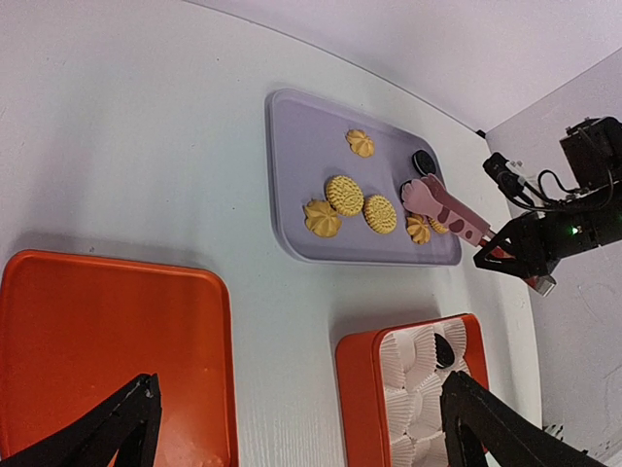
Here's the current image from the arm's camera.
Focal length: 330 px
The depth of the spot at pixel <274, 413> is 25.4 centimetres.
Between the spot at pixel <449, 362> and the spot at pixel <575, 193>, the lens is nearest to the spot at pixel <575, 193>.
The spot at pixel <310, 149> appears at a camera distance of 38.1 centimetres.
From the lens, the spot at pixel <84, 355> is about 19.3 centimetres away.
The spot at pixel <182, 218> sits 27.4 centimetres from the camera.
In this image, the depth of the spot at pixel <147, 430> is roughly 8.1 centimetres.
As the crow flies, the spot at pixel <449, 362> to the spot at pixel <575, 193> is 23.8 centimetres.
